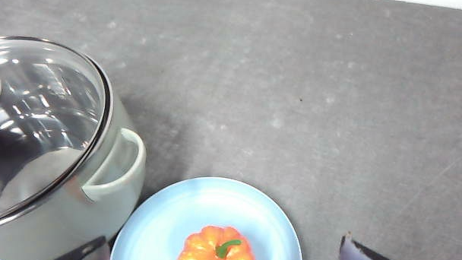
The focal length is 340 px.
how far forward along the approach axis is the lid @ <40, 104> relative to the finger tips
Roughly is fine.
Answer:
That'd be 12 inches.
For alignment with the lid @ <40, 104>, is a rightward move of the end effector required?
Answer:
No.
